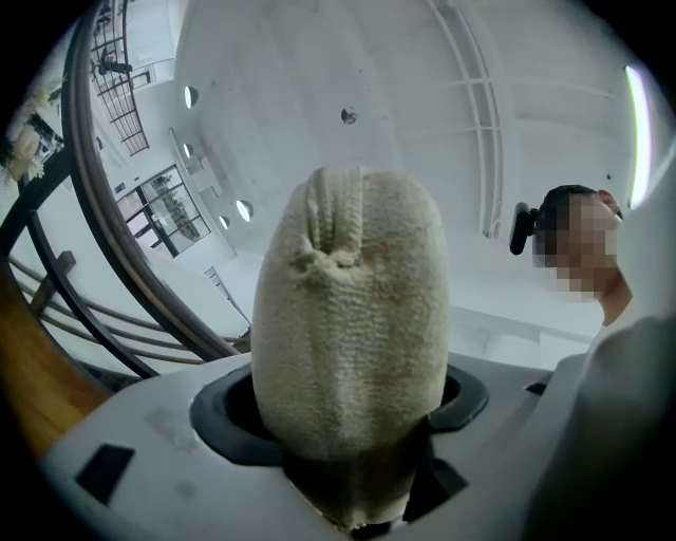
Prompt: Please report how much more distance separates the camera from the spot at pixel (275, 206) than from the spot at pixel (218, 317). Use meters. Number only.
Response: 2.41

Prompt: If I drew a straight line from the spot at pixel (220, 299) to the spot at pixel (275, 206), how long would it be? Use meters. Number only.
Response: 3.14

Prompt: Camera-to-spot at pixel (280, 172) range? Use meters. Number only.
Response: 3.16

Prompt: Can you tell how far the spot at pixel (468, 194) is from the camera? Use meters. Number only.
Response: 1.57

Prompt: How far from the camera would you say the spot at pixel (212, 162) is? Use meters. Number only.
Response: 3.66

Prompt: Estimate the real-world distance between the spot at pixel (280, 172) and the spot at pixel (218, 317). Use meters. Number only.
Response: 3.20

